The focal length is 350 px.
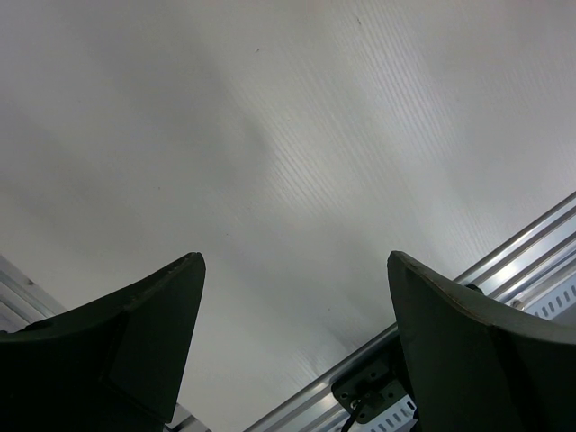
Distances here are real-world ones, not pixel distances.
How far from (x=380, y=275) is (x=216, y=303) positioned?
0.166m

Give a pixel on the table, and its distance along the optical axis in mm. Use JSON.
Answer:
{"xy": [271, 135], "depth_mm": 297}

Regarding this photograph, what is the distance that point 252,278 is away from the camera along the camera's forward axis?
13.13 inches

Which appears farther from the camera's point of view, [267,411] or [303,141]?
[267,411]

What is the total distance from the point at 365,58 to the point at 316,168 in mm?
100

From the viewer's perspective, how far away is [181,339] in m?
0.121

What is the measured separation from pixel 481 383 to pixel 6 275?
360mm

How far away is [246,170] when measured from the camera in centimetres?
30.2

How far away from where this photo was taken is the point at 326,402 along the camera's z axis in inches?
15.49

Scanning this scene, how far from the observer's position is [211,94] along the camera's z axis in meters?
0.278

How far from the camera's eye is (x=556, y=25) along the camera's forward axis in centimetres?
31.5

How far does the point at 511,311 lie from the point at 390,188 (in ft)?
0.844

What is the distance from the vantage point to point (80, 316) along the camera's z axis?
0.267 ft

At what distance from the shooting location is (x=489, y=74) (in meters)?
0.317

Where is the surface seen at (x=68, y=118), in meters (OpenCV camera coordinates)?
(-0.169, -0.074, 0.264)

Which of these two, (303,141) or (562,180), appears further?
(562,180)

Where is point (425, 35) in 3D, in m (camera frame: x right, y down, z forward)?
(0.112, -0.153, 0.295)

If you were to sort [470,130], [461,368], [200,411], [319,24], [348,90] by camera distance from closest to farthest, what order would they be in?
[461,368], [319,24], [348,90], [470,130], [200,411]
